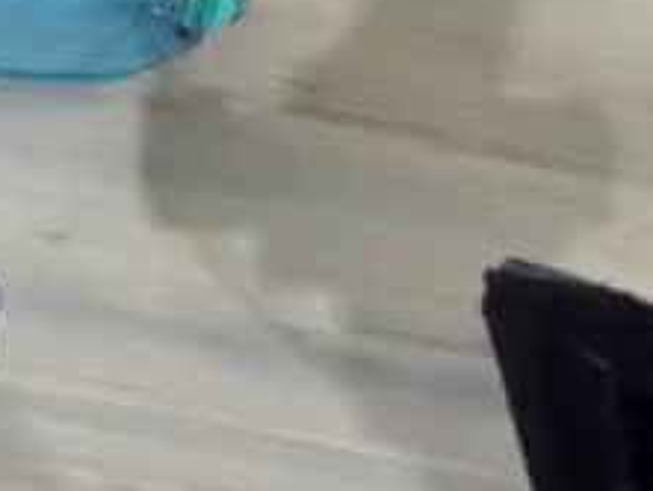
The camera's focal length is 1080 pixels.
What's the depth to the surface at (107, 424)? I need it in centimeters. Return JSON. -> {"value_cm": 49.0}
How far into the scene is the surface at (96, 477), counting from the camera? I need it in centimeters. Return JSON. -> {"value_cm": 49.6}
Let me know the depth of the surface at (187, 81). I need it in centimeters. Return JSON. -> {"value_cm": 45.7}
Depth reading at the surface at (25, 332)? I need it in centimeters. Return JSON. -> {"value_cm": 47.8}
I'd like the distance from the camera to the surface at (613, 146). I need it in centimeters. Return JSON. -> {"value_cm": 47.5}
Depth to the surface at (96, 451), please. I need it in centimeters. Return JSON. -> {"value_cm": 49.3}
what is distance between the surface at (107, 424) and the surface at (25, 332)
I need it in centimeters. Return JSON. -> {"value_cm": 5.7}
